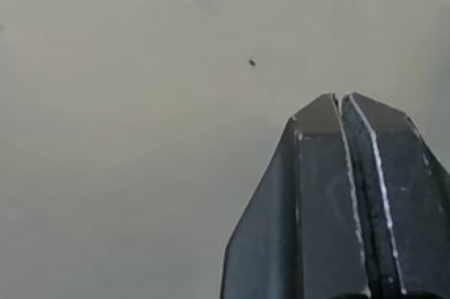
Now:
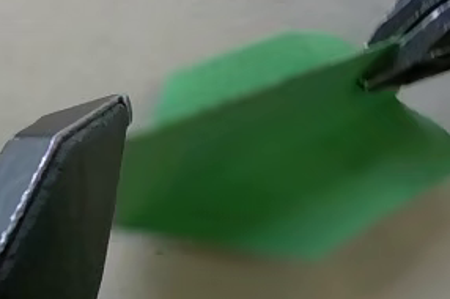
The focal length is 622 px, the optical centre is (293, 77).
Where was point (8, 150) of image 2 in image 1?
on the gripper
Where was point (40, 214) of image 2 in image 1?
on the gripper
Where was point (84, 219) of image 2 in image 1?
on the gripper
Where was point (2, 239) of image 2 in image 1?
on the gripper
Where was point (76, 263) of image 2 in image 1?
on the gripper
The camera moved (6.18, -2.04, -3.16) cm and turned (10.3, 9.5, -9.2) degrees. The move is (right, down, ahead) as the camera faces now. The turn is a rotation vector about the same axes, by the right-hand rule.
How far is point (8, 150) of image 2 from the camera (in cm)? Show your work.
Same point in image 1: it moves with the camera, so can't triangulate
Estimated depth ≈ 7.5 cm
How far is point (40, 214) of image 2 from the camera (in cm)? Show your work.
Same point in image 1: it moves with the camera, so can't triangulate
Estimated depth ≈ 6.7 cm
